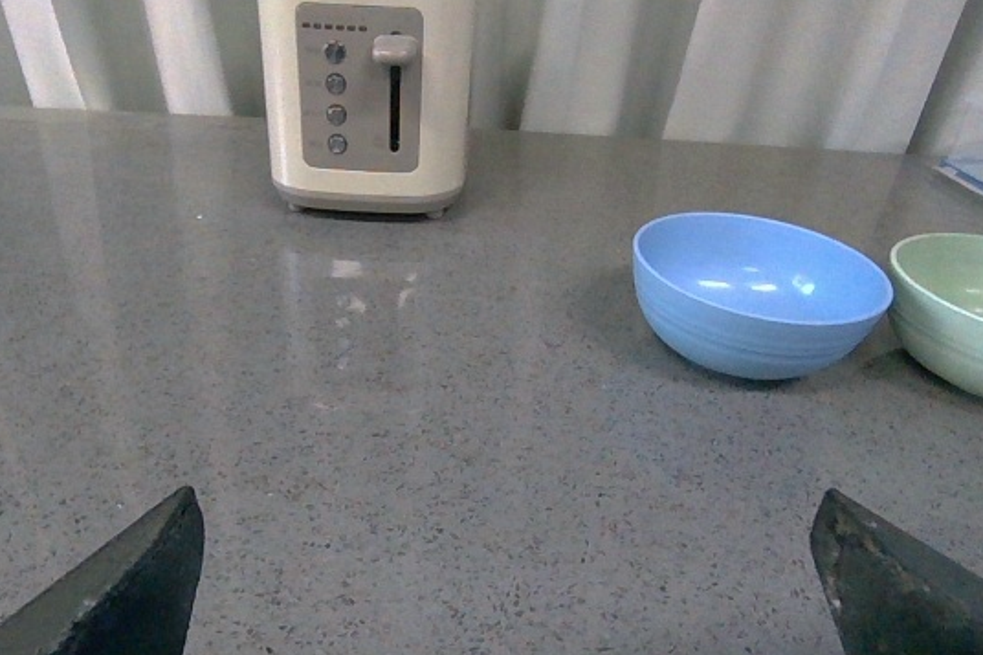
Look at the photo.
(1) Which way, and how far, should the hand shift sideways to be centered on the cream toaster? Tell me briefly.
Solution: Looks like 5.1 centimetres left.
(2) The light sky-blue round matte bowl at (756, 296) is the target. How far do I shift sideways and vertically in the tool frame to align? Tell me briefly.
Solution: It's 18.7 centimetres right and 11.7 centimetres down.
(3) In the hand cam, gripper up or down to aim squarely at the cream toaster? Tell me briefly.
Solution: Needs to go up.
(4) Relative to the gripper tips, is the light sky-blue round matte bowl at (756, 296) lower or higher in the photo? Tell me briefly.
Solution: In the photo, the light sky-blue round matte bowl at (756, 296) appears higher than the gripper tips.
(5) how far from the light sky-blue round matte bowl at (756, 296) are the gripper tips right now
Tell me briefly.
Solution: Looks like 39.1 centimetres.
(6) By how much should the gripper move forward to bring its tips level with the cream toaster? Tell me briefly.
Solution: 43.9 centimetres in the pointing direction.
